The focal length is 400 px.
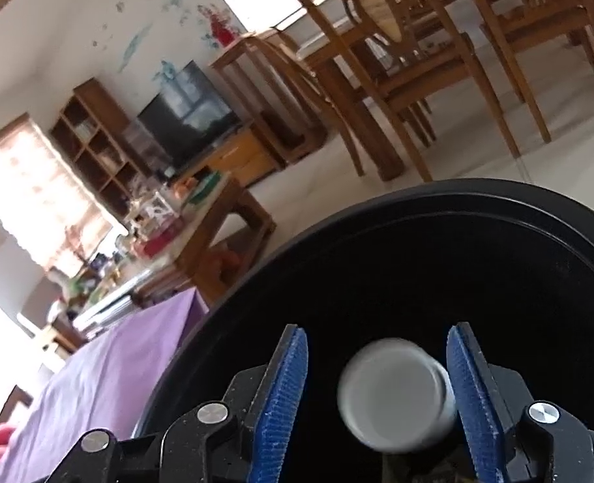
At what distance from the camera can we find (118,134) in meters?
3.940

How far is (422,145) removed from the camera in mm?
2049

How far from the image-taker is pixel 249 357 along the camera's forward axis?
0.862ft

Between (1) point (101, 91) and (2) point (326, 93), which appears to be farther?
(1) point (101, 91)

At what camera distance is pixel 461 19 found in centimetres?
234.8

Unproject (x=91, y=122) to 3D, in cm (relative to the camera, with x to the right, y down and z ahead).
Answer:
(-230.9, -126.6, 391.1)

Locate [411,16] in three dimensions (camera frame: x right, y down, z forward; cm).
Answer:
(38.1, -81.9, 125.9)

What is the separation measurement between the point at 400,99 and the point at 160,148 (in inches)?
120.62

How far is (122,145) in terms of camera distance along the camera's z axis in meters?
3.943

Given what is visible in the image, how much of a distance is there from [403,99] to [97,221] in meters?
3.847

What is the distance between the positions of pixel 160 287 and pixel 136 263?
37.3 cm

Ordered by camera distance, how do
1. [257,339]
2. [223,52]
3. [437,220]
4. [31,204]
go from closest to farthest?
[437,220] → [257,339] → [223,52] → [31,204]

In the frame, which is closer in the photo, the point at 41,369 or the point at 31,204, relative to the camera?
the point at 41,369

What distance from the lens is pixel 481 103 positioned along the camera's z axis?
1.971 meters

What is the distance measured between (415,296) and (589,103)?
1.740 metres

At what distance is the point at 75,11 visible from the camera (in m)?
3.391

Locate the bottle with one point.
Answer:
(396, 404)

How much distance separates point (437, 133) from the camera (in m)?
2.034
